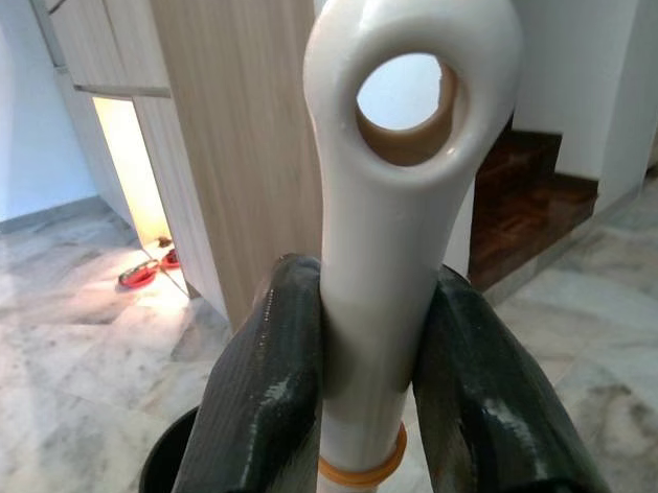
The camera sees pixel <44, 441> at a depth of 1037 mm.
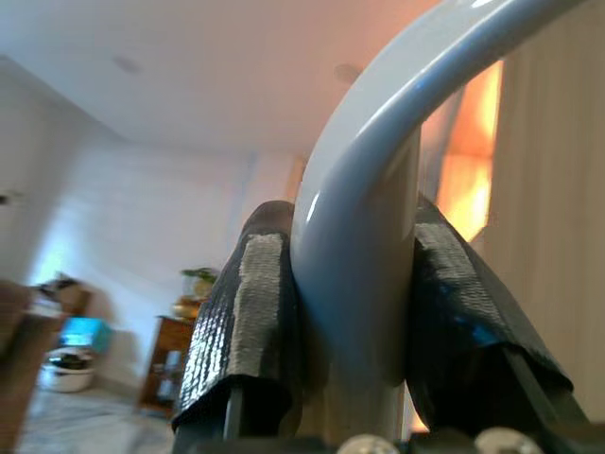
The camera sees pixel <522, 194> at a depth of 876 mm.
